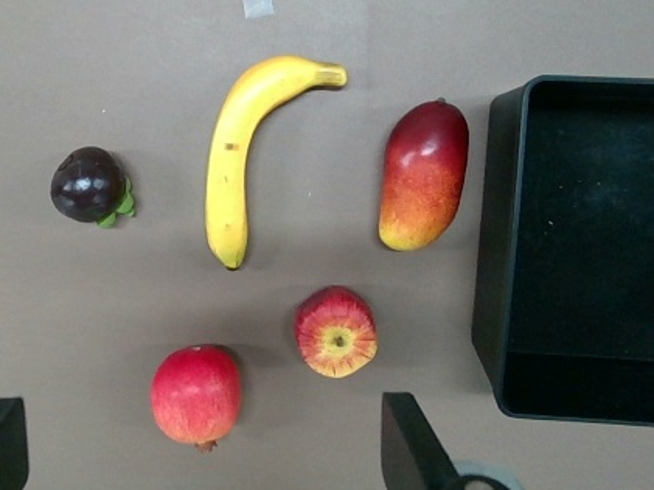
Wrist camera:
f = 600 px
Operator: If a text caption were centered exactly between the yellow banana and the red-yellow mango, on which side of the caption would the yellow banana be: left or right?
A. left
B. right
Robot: A.
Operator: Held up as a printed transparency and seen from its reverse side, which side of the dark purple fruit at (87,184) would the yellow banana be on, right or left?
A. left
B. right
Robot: A.
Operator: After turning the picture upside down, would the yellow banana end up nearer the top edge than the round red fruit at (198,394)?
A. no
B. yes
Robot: A.
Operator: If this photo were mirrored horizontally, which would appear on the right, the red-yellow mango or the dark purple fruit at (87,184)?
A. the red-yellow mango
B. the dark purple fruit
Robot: B.
